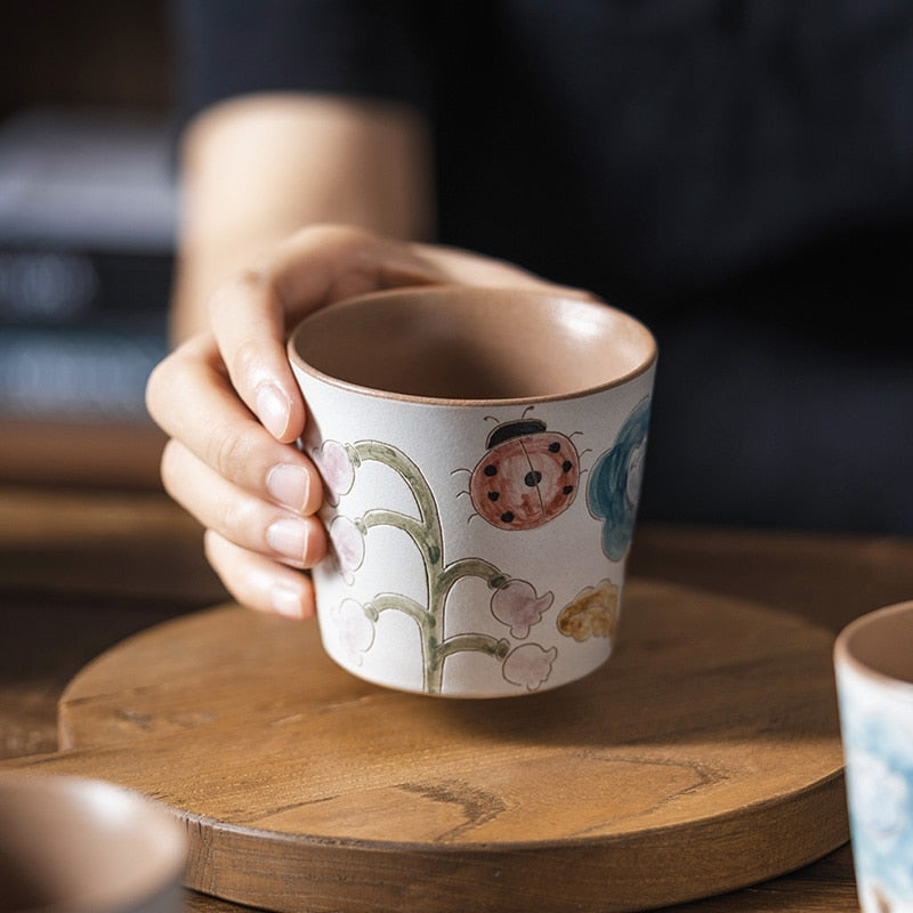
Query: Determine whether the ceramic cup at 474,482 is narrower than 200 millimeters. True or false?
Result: true
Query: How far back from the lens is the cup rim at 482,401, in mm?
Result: 477
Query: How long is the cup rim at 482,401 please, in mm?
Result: 87
